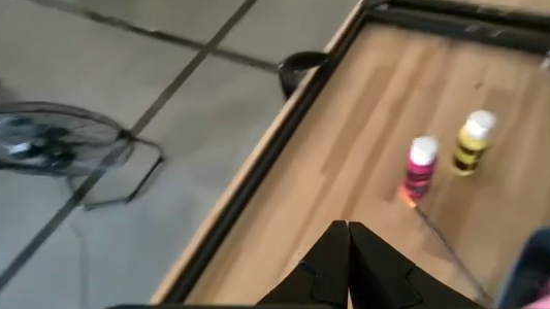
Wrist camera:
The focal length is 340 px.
- the pink bottle seen at 420,167 grasp width (meters): 0.030
- measured depth of the pink bottle seen at 420,167 (meters): 0.379
- the thin paintbrush distance from viewpoint (meters): 0.401
- point-to-point distance the yellow bottle seen at 470,142–the thin paintbrush seen at 449,249 (meters): 0.130
